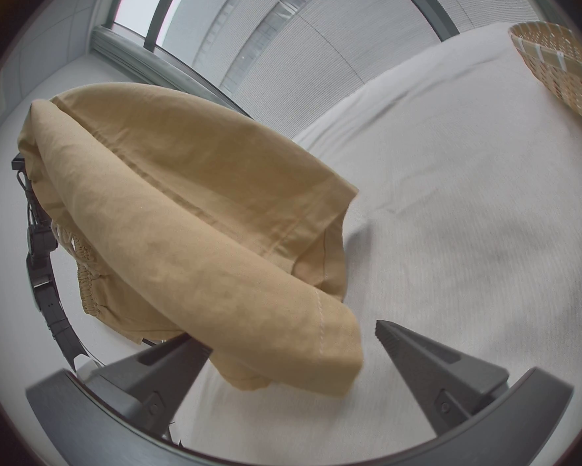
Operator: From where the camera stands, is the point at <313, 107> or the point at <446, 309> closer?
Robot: the point at <446, 309>
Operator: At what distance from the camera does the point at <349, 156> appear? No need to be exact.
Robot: roughly 11 in
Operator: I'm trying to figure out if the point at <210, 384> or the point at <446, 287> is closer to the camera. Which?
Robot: the point at <446, 287>
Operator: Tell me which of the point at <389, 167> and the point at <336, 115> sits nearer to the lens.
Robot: the point at <389, 167>
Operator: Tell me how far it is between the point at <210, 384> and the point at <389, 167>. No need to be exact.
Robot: roughly 17 in
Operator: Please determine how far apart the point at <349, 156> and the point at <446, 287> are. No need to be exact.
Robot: roughly 11 in
